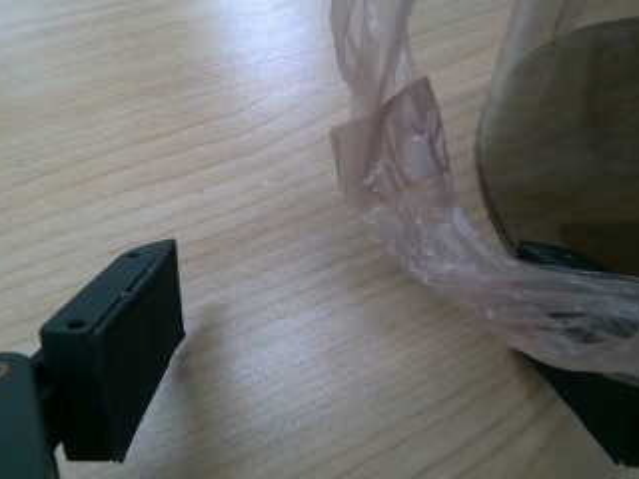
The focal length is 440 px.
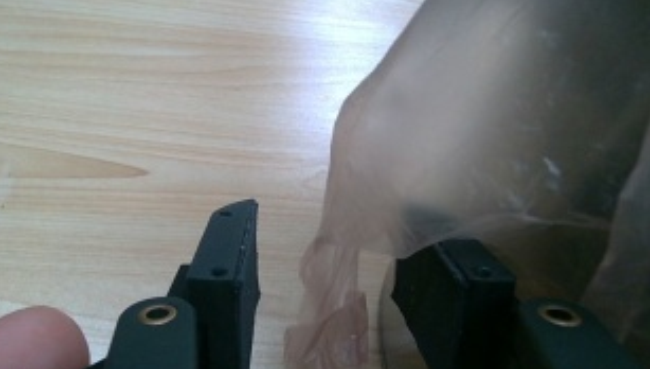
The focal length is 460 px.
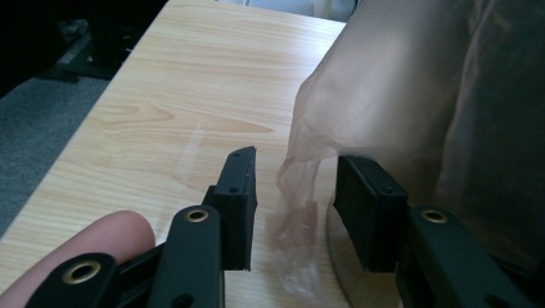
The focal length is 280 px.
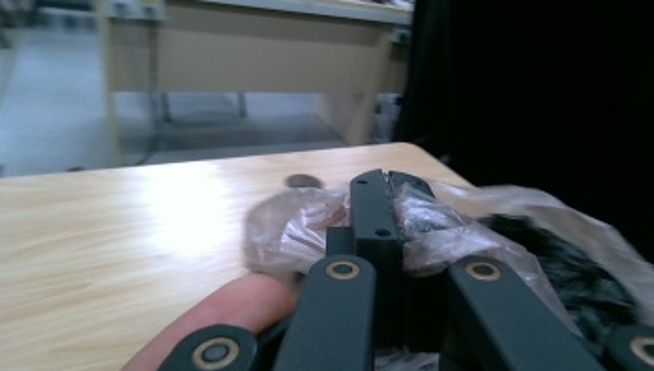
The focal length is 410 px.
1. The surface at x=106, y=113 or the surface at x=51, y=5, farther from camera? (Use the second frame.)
The more distant is the surface at x=51, y=5.
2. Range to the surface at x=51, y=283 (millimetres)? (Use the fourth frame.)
The camera is 339mm from the surface at x=51, y=283.
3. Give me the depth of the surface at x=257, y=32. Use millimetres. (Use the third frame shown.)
I'd estimate 290mm.
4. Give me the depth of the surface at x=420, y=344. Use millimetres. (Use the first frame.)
Looks like 105mm.
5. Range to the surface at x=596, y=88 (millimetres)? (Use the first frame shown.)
I'd estimate 77mm.
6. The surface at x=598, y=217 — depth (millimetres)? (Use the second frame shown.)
The surface at x=598, y=217 sits about 85mm away.
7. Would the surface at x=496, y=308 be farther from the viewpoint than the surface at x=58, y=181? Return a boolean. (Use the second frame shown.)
False
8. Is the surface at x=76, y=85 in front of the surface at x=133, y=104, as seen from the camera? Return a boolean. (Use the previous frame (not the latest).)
False
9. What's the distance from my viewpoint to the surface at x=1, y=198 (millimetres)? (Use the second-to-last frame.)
Looks like 813mm.
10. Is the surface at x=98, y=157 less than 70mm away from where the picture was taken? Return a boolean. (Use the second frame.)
False
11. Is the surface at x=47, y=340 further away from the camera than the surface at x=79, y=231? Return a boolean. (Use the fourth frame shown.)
False
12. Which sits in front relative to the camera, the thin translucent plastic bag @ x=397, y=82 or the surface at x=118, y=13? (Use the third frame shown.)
That's the thin translucent plastic bag @ x=397, y=82.
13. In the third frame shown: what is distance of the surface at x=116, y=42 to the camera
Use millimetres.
Around 1151mm.
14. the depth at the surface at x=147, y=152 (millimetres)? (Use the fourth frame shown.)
I'd estimate 1779mm.
